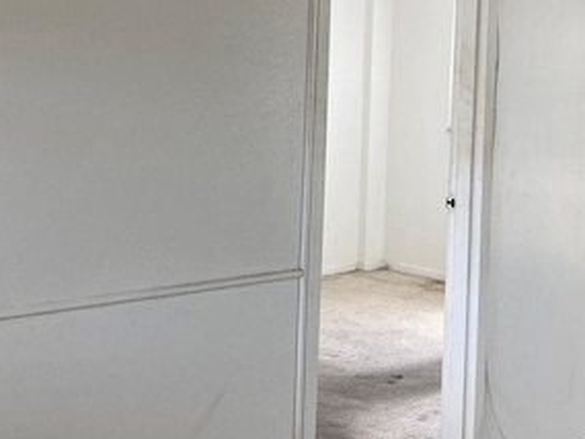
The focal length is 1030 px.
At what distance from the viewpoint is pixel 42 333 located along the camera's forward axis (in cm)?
231

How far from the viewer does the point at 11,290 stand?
7.36ft

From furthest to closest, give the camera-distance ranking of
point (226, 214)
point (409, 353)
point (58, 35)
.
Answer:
point (409, 353), point (226, 214), point (58, 35)

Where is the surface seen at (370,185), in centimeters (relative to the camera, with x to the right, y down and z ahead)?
(60, -26, 792)

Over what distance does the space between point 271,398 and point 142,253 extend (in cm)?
61

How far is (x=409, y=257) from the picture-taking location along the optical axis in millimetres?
7957

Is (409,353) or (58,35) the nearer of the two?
(58,35)

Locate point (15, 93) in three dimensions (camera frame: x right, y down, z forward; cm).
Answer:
(-58, -27, 219)

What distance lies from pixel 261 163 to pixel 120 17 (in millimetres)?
570

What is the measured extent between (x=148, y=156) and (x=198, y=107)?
183mm

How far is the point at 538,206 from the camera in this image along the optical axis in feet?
11.8

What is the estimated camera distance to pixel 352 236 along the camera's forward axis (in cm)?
794

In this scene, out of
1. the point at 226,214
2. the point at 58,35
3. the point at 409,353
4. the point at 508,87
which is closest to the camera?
the point at 58,35

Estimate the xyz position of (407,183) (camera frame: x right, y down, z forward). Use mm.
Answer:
(889, -278, 7914)

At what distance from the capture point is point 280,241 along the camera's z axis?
2780mm

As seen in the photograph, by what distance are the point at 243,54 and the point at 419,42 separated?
17.6ft

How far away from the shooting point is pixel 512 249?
11.5 feet

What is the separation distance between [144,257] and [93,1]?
24.0 inches

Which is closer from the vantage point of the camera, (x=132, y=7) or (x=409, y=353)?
(x=132, y=7)

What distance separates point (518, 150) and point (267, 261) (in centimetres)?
117

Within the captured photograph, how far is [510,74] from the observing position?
3.41 metres

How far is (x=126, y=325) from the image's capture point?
246cm

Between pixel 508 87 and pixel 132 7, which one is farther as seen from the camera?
pixel 508 87
